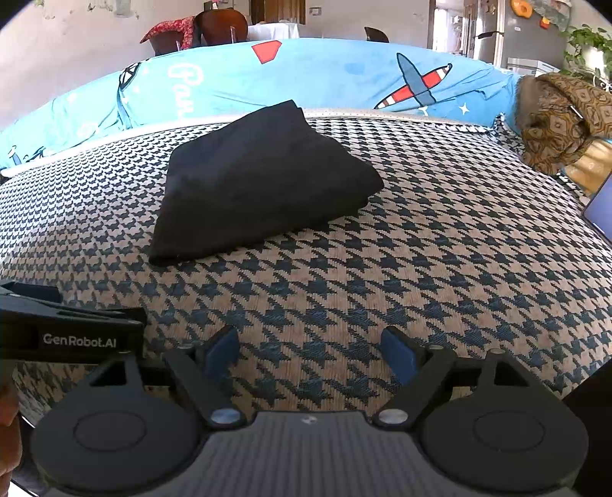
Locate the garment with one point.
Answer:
(260, 180)

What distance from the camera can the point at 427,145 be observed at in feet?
1.228

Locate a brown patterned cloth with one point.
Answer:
(559, 115)

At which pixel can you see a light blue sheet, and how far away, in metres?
(344, 80), 0.476 metres

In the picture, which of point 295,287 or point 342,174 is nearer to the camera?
point 295,287

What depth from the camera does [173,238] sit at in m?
0.208

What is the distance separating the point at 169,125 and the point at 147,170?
0.216 m

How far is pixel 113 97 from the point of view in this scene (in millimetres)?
461

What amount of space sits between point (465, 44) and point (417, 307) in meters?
4.853

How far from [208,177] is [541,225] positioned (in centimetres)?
36.0

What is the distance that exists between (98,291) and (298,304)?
6.38 inches

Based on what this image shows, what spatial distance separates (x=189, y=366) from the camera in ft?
0.249

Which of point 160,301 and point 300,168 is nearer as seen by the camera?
point 160,301

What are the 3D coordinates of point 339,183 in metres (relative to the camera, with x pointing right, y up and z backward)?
(0.024, 0.064, -0.217)

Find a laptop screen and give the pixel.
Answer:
(601, 207)

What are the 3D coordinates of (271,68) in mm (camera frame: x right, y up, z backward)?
(-74, 390, -465)

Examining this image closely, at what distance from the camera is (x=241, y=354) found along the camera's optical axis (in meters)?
0.153

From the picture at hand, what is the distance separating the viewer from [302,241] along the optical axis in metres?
0.219

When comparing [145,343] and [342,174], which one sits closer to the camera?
[145,343]

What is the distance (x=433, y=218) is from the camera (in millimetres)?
238

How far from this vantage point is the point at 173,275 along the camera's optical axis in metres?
0.196
